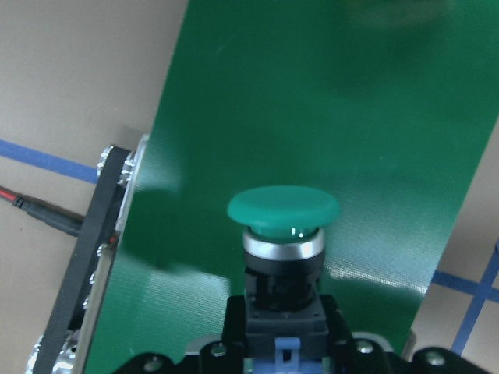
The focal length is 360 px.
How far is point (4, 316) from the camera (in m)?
0.25
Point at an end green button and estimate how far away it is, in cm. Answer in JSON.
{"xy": [279, 213], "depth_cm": 12.3}
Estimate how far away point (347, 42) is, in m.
0.16
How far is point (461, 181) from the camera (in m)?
0.17
